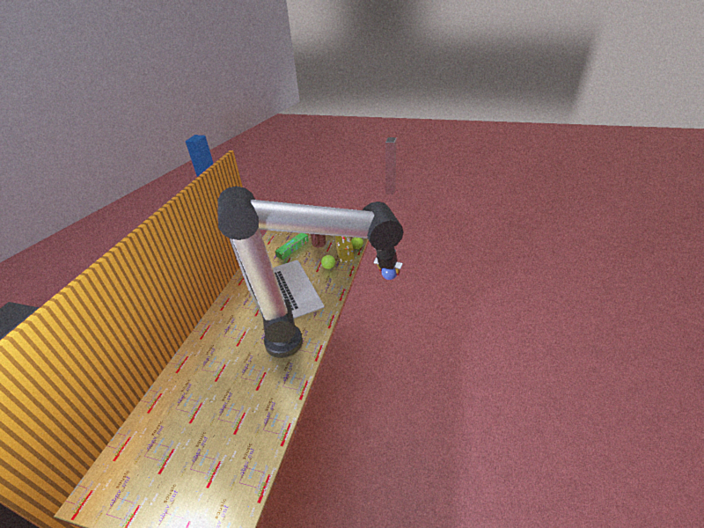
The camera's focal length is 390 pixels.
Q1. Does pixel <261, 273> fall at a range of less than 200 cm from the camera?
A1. yes

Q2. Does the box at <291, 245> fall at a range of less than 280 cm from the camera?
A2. yes

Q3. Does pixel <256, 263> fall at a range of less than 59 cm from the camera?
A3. no

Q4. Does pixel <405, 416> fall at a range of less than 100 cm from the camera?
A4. no

